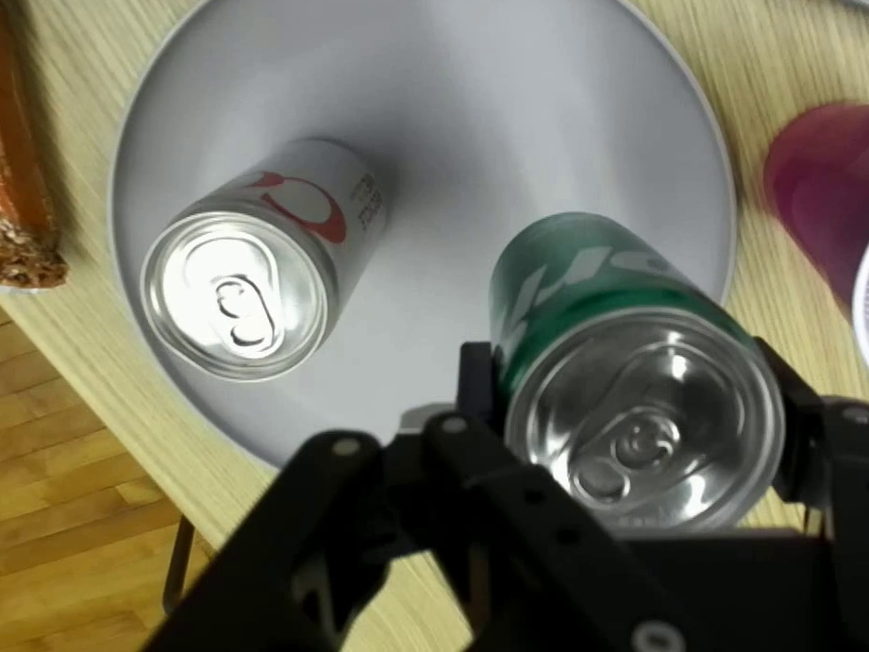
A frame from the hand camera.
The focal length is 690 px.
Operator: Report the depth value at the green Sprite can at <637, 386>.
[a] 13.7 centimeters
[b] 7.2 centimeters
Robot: a
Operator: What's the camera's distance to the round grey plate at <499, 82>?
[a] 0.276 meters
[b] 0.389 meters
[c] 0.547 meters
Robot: a
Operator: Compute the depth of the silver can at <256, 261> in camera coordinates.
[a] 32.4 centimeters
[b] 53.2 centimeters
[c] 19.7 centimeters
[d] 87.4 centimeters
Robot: c
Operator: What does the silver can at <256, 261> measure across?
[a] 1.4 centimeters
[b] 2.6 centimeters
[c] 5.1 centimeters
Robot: c
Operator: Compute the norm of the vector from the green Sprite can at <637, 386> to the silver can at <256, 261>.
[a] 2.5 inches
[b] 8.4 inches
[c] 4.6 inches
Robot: c
